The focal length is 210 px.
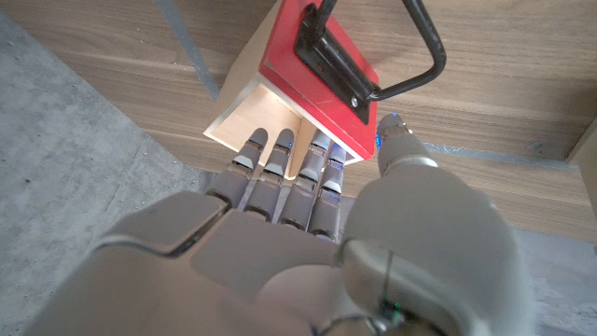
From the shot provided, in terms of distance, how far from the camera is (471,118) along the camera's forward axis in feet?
0.766

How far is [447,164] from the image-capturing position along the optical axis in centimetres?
32.1

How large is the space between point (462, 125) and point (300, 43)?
22.1 cm

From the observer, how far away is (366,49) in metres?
0.190

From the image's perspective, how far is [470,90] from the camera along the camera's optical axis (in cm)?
20.4

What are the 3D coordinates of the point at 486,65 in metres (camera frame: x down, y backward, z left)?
(-0.089, -0.181, -0.161)

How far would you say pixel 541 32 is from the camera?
15.3 cm

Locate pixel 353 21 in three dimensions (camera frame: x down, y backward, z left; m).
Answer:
(-0.118, -0.171, -0.042)

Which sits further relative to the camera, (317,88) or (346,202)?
(346,202)

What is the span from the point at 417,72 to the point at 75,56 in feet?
1.388

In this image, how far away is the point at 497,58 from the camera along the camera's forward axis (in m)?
0.174

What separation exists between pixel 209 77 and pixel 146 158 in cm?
30.7

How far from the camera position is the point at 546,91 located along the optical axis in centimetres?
19.0

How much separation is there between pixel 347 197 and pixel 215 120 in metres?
0.414

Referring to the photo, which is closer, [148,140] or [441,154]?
[441,154]

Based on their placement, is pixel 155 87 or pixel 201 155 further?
pixel 201 155

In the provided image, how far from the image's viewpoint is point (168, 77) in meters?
0.274

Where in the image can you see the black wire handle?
(409,56)
